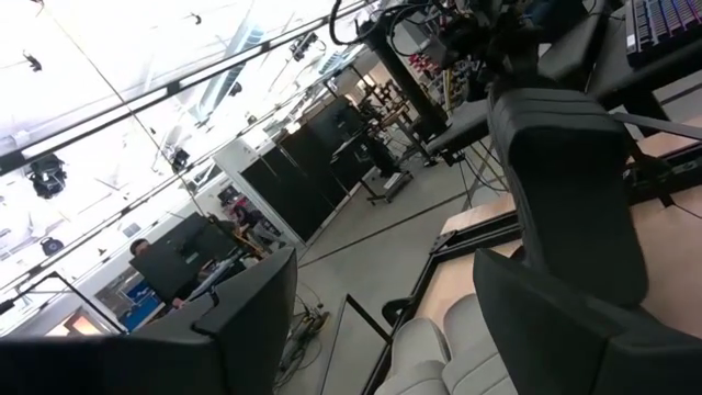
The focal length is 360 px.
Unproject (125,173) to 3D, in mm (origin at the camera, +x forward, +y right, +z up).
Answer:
(4304, -2792, 329)

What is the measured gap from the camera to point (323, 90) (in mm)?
4867

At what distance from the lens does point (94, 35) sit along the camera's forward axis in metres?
2.904

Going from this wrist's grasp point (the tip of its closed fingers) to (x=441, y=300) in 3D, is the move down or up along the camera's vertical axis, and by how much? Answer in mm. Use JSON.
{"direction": "down", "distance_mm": 169}

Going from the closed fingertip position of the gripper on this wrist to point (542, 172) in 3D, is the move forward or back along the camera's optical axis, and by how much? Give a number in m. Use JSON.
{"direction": "forward", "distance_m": 0.203}

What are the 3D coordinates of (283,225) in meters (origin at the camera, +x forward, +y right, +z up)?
(4.743, -0.941, -0.328)

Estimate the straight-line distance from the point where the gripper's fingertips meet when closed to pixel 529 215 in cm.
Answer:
24.9

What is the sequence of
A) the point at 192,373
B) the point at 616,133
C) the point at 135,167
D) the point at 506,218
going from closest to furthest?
1. the point at 192,373
2. the point at 616,133
3. the point at 506,218
4. the point at 135,167

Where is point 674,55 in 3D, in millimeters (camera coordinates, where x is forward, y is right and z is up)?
(626, 569, 259)

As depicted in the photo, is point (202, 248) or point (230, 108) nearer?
point (202, 248)

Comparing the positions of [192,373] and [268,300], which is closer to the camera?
[192,373]

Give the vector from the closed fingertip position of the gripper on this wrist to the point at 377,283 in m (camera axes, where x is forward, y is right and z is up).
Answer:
(2.734, 0.179, -0.642)

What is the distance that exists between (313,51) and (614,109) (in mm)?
4557

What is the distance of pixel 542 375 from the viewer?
74 mm

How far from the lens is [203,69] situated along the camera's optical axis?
3.210m

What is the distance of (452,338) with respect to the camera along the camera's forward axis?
441mm

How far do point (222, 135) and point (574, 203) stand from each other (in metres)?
4.817

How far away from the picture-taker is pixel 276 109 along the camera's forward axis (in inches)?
188.64

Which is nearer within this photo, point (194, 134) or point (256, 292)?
point (256, 292)

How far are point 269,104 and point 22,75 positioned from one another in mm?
2520

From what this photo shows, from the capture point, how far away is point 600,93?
70.8 centimetres

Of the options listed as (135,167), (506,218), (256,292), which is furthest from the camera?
(135,167)

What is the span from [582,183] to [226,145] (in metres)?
4.779

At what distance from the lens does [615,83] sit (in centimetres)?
68.8

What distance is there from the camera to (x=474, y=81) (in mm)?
478

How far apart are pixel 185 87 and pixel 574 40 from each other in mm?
2998

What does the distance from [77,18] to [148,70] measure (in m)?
0.889
